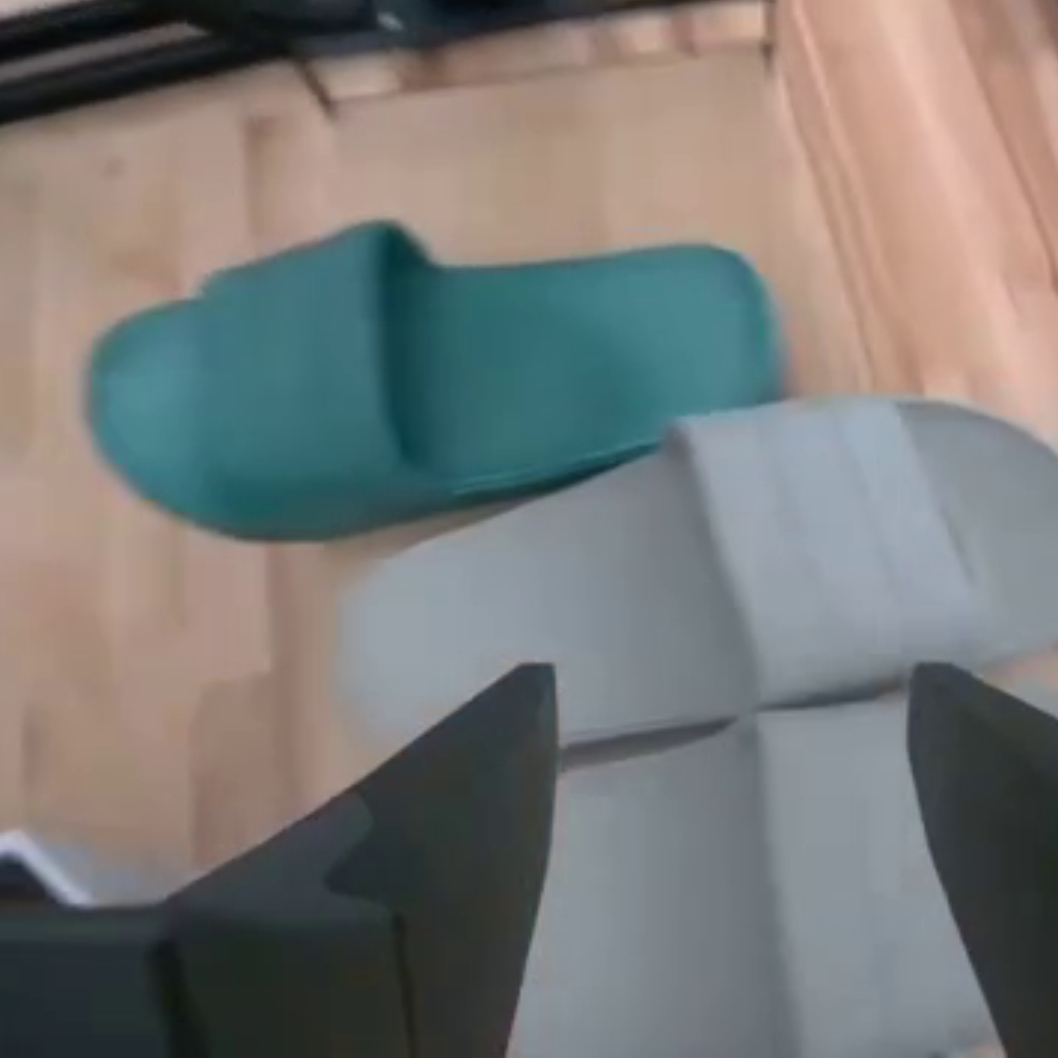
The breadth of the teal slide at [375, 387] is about 10.4 centimetres.
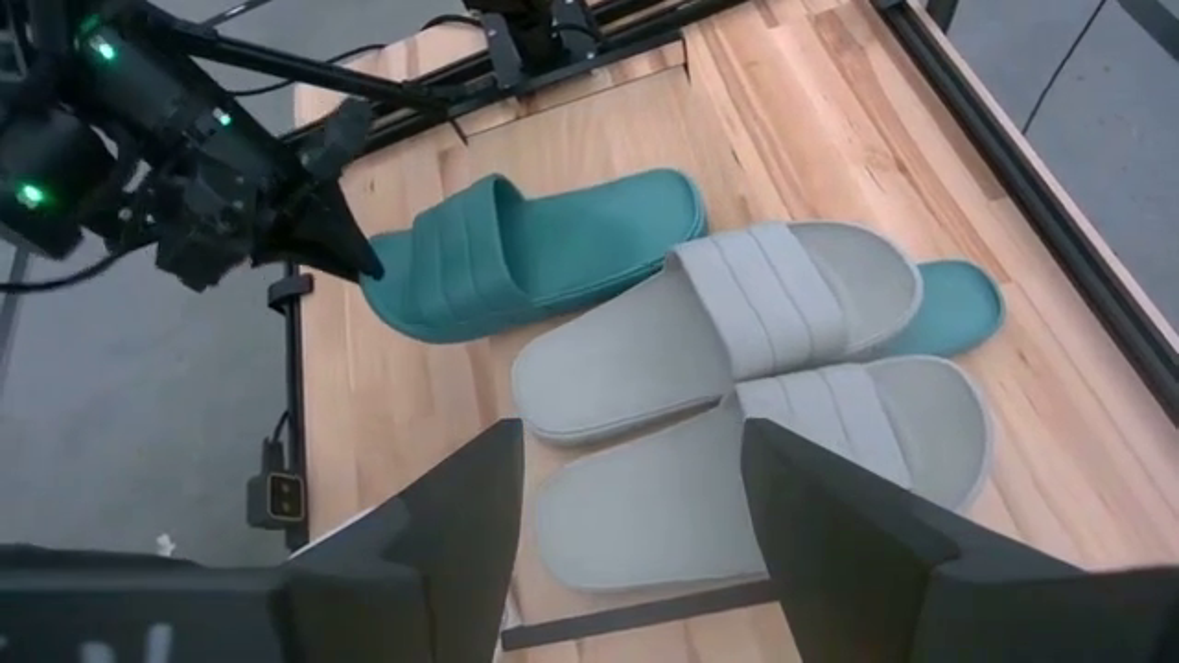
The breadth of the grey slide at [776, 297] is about 9.0 centimetres.
